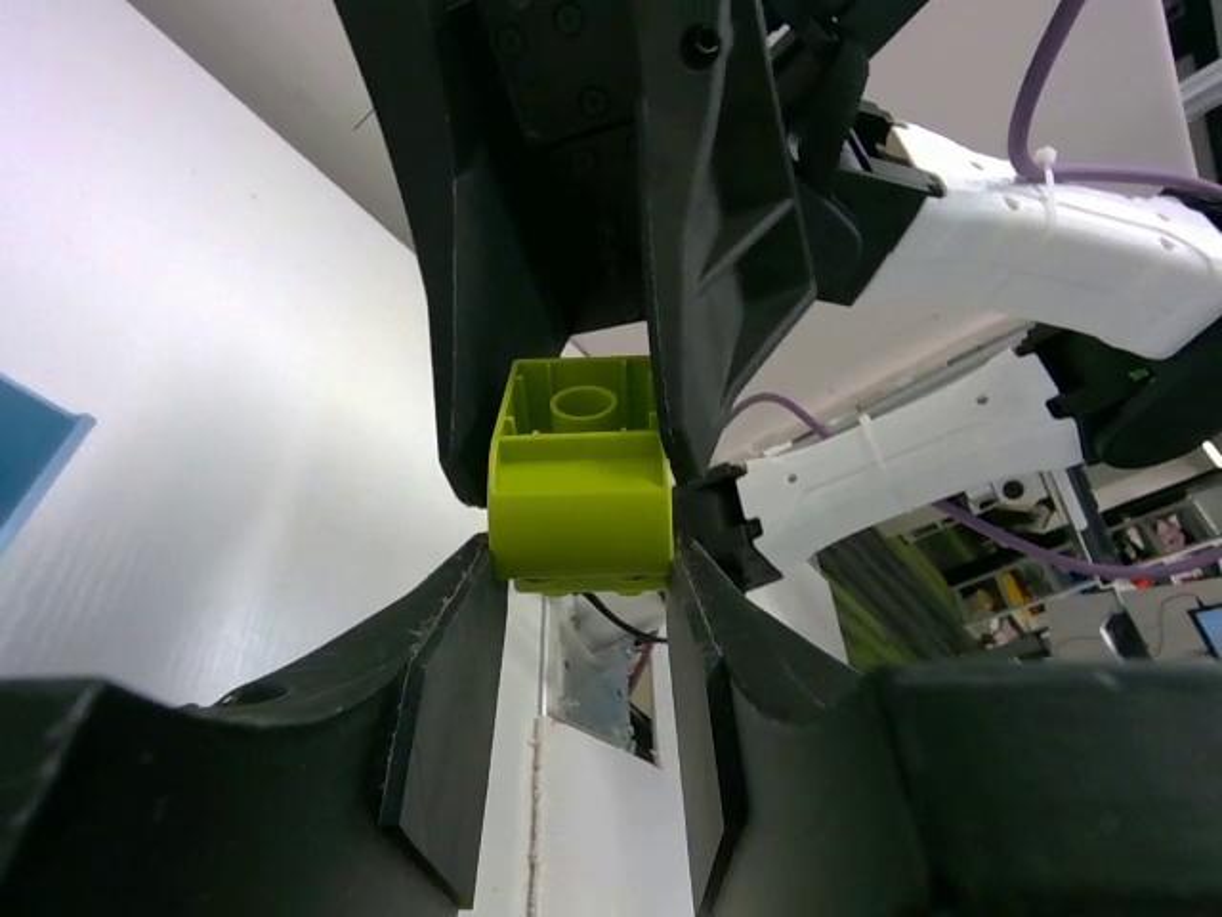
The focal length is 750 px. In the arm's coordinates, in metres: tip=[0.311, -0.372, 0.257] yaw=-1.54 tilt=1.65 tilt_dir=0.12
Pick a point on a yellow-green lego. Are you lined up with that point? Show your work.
Yellow-green lego: pixel (579, 472)
Where the gripper would land if it went straight down: (584, 552)
Error right in the picture ~ -0.017 m
Error up in the picture ~ -0.001 m
Picture right, in the arm's axes = (cos(yaw), sin(yaw)) = (cos(-1.54), sin(-1.54)) = (0.031, -1.000)
Picture up, in the arm's axes = (-sin(yaw), cos(yaw)) = (1.000, 0.031)
Move = error right * picture right + error up * picture up = -0.017 * (0.031, -1.000) + (-0.001) * (1.000, 0.031) = (-0.002, 0.017) m
New position = tip + move = (0.311, -0.372) + (-0.002, 0.017) = (0.309, -0.355) m
Distance to move = sqrt((-0.002)**2 + 0.017**2) = 0.017 m
Lined up (within 0.02 m)? 0.017 < 0.02, so yes
